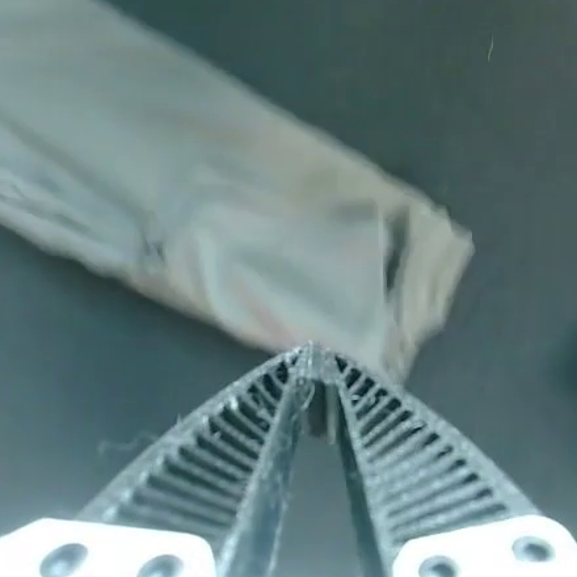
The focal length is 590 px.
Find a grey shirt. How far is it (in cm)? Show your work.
Location: (217, 224)
Edge pixels: (105, 274), (225, 75)
Size in pixels = sqrt((225 - 105)^2 + (274 - 75)^2) = 232 px
True size: about 13.5 cm
Distance = focal length * true size / size in pixels = 590 * 13.5 / 232 = 34.3 cm
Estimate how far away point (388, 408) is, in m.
0.107
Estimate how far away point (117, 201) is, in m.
0.328
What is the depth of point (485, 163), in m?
0.367
